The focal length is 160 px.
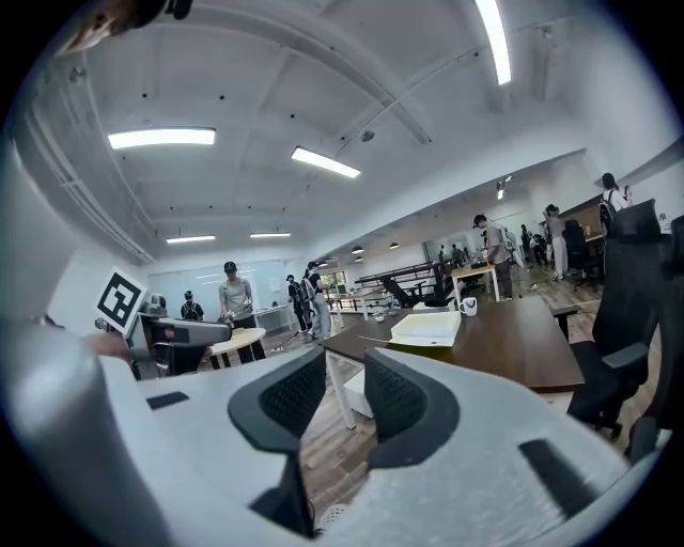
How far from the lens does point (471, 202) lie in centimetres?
413.6

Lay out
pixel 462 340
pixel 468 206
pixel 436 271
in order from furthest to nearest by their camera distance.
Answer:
1. pixel 468 206
2. pixel 436 271
3. pixel 462 340

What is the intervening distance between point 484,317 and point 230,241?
605.0cm

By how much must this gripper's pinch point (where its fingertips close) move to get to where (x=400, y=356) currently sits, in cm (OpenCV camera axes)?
(4.0, -0.2, -2.3)

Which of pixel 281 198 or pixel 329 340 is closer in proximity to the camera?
pixel 329 340

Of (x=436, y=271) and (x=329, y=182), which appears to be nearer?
(x=436, y=271)

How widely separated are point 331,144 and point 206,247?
4620 mm

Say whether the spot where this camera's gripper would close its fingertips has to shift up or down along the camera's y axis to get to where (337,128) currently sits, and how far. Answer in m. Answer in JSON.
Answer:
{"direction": "up", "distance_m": 2.551}

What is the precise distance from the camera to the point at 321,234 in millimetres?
5476

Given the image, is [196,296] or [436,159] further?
[196,296]

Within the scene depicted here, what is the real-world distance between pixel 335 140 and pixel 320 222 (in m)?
3.030

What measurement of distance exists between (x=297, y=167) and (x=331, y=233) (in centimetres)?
233.0

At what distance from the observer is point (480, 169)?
196.9 cm

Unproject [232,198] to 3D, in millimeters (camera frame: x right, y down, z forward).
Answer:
(-2911, -1865, 3511)

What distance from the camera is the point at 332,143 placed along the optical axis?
8.693 ft

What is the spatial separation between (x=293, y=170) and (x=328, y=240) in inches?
98.65

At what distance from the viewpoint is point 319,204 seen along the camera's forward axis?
4.976 m

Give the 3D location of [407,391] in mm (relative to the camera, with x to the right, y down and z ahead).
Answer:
(30, 57, 61)

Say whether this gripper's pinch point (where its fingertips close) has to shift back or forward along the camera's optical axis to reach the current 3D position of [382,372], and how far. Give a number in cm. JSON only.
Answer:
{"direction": "back", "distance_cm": 2.9}

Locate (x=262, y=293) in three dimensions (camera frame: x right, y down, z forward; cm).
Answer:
(-272.2, 80.4, 501.0)

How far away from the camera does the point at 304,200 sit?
14.925ft

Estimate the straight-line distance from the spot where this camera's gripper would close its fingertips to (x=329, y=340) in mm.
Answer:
1033

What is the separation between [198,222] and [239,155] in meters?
2.833

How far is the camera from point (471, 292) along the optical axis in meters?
3.460

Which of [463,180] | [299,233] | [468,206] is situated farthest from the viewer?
[299,233]

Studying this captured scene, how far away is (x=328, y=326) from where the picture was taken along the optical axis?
3282 mm

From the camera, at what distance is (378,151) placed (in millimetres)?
2895
